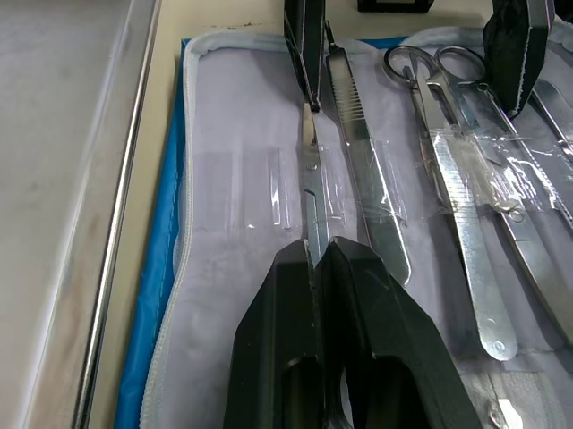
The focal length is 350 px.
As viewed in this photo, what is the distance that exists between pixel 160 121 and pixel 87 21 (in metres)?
0.09

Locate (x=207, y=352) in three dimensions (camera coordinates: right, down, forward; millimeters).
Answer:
(-20, 36, 90)

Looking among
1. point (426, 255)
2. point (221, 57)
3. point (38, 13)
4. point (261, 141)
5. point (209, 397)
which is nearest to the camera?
point (209, 397)

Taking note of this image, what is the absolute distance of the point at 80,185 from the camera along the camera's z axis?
12.7 cm

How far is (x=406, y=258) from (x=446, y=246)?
0.60 inches

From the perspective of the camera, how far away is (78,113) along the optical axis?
0.15 m

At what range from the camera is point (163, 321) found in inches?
3.69

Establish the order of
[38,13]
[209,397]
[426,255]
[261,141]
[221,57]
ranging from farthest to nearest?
[38,13] > [221,57] > [261,141] > [426,255] > [209,397]

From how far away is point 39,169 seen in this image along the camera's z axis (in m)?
0.13

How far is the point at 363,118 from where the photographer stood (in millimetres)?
129

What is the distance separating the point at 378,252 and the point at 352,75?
7.8 cm

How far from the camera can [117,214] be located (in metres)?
0.10

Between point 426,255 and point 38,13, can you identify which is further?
point 38,13

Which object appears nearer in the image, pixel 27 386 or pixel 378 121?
pixel 27 386

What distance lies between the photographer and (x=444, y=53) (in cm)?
15.4

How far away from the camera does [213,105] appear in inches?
5.35

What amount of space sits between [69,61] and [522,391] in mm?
211

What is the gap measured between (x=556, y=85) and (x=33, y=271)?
20.5 cm

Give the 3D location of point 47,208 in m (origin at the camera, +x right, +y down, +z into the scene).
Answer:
(-0.085, -0.002, 0.124)

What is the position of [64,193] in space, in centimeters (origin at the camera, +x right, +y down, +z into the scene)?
(-8.1, -0.7, 12.7)

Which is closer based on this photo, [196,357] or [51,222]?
[196,357]

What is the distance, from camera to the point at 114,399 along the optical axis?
0.290 ft

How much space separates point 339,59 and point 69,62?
0.409ft
